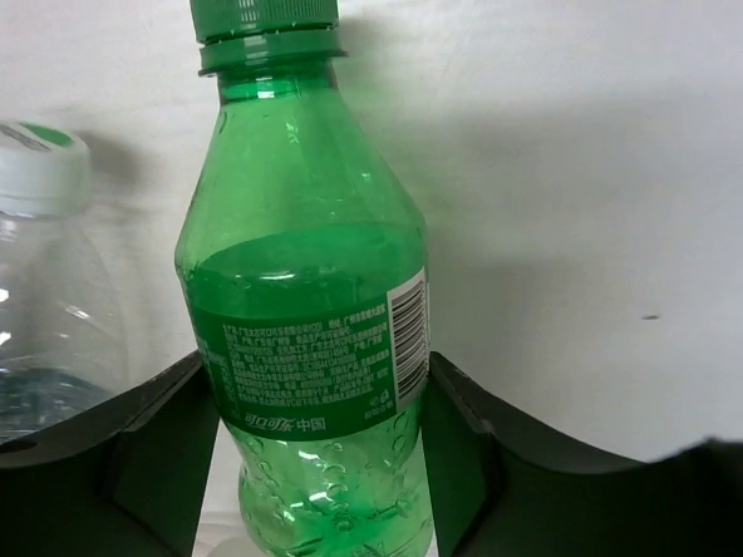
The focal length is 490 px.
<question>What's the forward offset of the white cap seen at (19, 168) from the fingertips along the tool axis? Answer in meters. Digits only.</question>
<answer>0.032</answer>
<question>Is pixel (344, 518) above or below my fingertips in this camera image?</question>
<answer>below</answer>
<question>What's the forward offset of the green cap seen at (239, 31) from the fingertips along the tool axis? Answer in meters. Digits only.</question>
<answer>0.017</answer>
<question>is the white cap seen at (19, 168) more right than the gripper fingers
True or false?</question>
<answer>false</answer>
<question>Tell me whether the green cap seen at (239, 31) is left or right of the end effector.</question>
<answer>left</answer>
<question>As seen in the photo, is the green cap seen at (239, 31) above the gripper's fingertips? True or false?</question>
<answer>true</answer>
